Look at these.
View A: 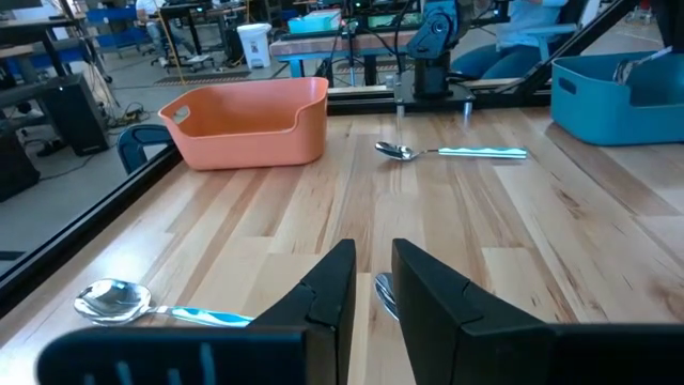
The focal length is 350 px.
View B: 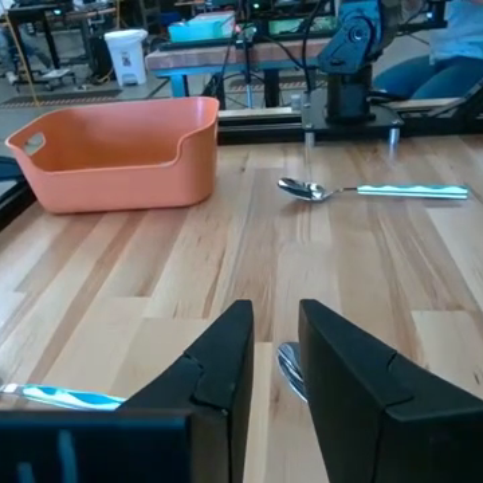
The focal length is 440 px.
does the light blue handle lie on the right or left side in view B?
left

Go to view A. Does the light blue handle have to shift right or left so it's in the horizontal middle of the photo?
right

